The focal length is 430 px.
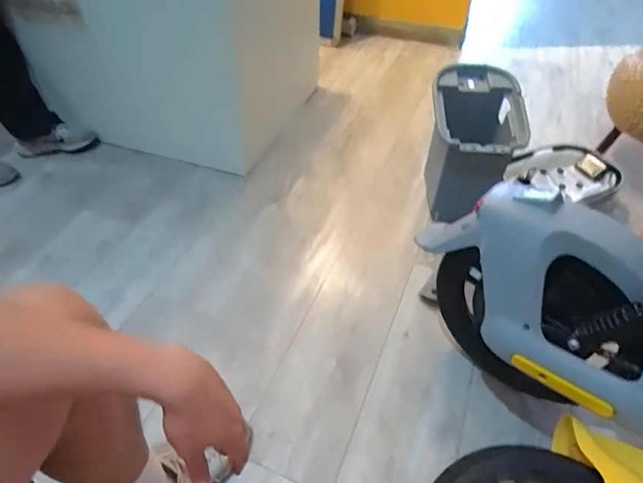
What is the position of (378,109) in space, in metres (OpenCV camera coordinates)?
(0.222, -0.514, 1.684)

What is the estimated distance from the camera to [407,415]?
890mm

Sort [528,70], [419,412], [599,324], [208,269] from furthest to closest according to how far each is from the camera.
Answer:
[528,70] > [208,269] > [419,412] > [599,324]

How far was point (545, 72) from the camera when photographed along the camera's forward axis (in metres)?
1.730

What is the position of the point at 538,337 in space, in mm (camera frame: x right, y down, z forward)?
(354, 157, 715)

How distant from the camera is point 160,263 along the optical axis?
43.75 inches

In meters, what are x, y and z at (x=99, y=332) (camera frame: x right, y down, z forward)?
(-0.193, 0.079, 0.364)

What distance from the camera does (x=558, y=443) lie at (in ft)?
2.460

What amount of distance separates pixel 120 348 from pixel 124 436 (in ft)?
0.857

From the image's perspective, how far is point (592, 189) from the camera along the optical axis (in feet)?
3.993

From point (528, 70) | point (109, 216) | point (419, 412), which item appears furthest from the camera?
point (528, 70)

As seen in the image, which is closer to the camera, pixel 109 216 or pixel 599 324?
pixel 599 324

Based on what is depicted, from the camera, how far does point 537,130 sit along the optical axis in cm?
170.5

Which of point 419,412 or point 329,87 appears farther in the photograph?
point 329,87

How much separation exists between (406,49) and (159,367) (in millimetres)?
1931

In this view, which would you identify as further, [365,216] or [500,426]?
[365,216]

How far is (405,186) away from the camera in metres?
1.382

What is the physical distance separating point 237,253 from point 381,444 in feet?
1.925

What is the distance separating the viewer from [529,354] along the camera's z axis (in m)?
0.724

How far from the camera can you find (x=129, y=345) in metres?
0.371

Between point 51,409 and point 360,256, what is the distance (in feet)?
2.894

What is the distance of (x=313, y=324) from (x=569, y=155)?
962 millimetres

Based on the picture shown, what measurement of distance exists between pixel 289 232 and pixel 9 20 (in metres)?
1.010
